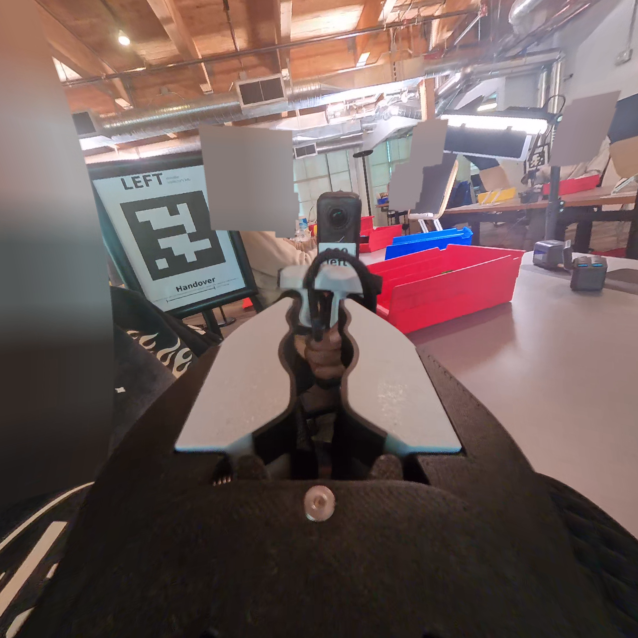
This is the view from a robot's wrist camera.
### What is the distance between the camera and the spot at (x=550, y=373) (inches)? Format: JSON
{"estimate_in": 13.5}

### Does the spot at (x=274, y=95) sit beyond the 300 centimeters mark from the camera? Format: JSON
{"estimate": true}

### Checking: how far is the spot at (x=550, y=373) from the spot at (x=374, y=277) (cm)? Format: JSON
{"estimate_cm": 30.5}

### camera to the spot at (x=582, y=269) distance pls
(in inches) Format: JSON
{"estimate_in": 20.4}

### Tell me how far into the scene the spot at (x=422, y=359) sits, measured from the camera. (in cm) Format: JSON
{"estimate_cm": 9.0}

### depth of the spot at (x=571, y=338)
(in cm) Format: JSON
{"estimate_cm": 40.1}

